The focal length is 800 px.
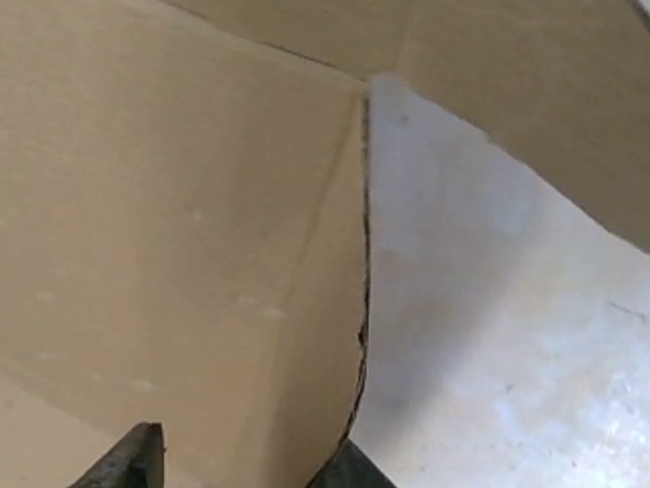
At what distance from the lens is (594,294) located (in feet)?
0.96

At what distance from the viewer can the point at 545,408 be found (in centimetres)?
29.9

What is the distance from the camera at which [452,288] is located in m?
0.30

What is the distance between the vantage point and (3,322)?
0.25 meters

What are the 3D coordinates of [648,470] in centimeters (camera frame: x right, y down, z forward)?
(11.8, 8.3, 29.2)

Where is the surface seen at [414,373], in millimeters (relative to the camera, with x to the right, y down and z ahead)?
(34, 51, 310)

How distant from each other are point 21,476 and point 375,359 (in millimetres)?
175

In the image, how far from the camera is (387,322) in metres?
0.31

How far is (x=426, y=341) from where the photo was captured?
0.31m

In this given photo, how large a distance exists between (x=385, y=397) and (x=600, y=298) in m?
0.09

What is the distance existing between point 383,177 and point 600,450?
12.9 centimetres

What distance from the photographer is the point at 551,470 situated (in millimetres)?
301

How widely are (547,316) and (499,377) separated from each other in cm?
2.9

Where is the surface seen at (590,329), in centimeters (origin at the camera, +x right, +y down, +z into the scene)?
(9.5, 3.1, 29.4)

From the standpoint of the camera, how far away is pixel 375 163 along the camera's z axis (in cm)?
30.7

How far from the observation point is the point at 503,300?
30.0 cm
